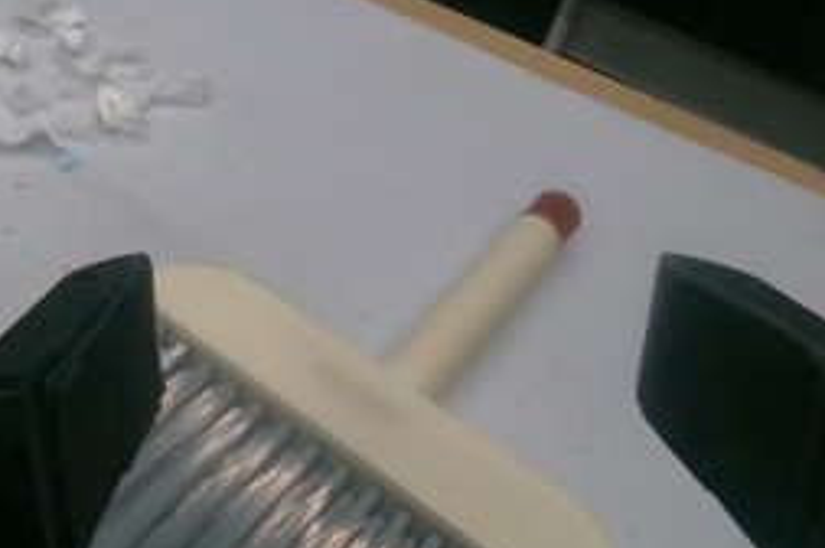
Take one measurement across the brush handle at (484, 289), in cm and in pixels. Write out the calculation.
Physical size ~ 2.0 cm
Opposite edges: (467, 273), (506, 308)
Apparent size = sqrt((506 - 467)**2 + (308 - 273)**2) = 52 px
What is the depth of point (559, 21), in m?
1.631
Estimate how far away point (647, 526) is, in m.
0.216
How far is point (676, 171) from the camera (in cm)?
39.1
